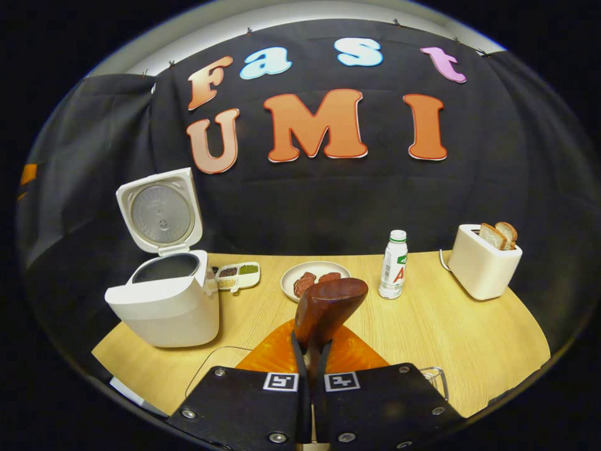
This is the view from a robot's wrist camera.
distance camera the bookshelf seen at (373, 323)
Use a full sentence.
I'd need a view that shows the bookshelf, and this one doesn't.

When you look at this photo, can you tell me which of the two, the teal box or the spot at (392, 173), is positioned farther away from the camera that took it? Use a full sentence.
I can't tell, because I don't see any teal box.

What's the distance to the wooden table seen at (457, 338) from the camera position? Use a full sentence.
In this image, the depth of the wooden table seen at (457, 338) is roughly 24.3 centimeters.

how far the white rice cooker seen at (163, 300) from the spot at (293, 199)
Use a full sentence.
The white rice cooker seen at (163, 300) and the spot at (293, 199) are 59.7 centimeters apart.

